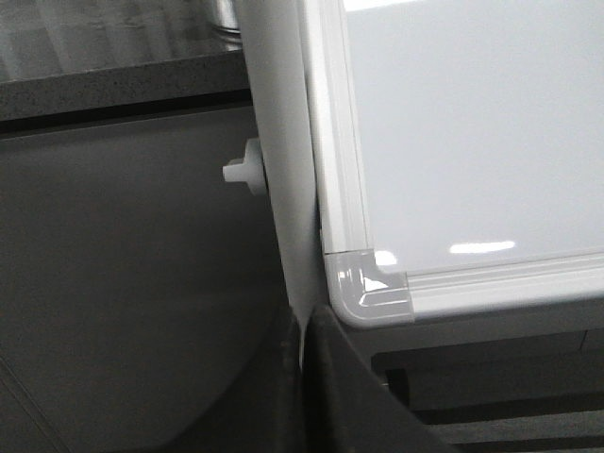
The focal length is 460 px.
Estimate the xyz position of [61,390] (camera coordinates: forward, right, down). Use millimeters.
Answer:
(758, -388, 295)

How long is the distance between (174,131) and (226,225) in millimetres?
140

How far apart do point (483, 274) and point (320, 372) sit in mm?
129

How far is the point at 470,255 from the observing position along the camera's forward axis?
0.194 metres

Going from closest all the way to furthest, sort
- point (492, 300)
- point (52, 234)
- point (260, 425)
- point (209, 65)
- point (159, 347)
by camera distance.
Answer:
point (260, 425)
point (492, 300)
point (209, 65)
point (52, 234)
point (159, 347)

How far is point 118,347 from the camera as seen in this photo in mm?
711

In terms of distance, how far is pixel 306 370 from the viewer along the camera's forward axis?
0.100m

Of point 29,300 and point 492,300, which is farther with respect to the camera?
point 29,300

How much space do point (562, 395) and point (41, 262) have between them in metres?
0.599

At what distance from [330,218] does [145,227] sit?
449 millimetres

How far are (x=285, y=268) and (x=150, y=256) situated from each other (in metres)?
0.459

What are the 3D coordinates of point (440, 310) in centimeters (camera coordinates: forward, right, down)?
(18.6, 5.5, 4.1)

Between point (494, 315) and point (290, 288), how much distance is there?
0.273 feet

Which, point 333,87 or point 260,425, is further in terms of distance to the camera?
point 333,87

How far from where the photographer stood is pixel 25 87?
0.472 metres

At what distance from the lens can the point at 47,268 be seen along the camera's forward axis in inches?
24.35

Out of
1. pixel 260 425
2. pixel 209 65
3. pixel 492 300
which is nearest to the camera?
pixel 260 425

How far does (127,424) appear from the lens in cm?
81.0

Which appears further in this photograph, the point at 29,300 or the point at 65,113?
the point at 29,300

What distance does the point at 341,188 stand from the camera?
193mm

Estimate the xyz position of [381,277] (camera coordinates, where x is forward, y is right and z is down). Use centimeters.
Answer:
(19.3, 3.3, 2.9)

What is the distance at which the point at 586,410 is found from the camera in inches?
11.26

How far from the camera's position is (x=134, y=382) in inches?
29.74
